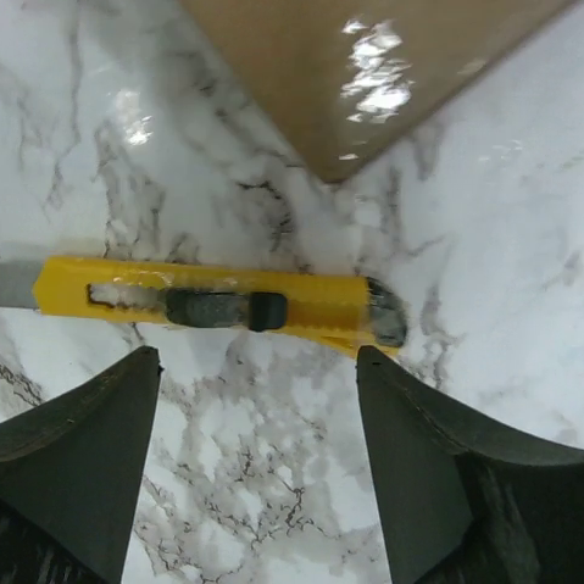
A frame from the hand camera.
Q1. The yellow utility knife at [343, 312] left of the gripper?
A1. No.

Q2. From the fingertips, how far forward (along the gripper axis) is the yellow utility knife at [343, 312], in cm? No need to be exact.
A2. Close to 2cm.

